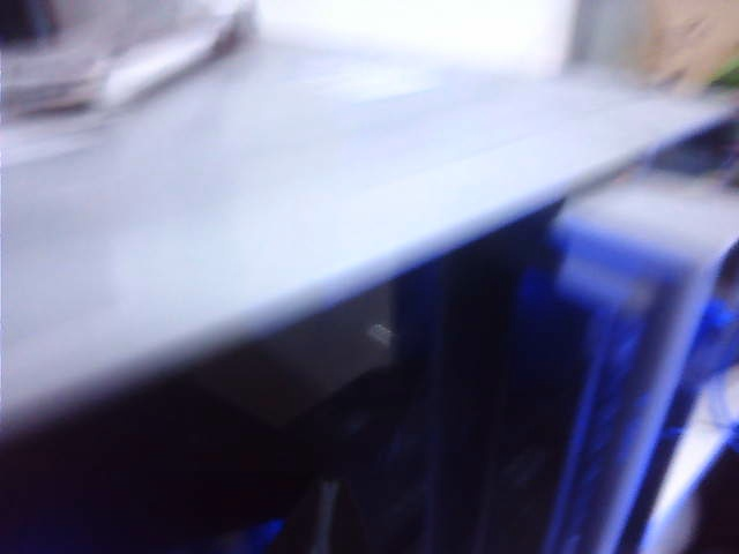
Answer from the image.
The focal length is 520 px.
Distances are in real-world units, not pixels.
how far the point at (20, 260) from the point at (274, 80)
14.7 cm

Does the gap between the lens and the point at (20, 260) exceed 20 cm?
no

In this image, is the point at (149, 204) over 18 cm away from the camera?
no

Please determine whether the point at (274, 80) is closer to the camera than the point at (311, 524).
no

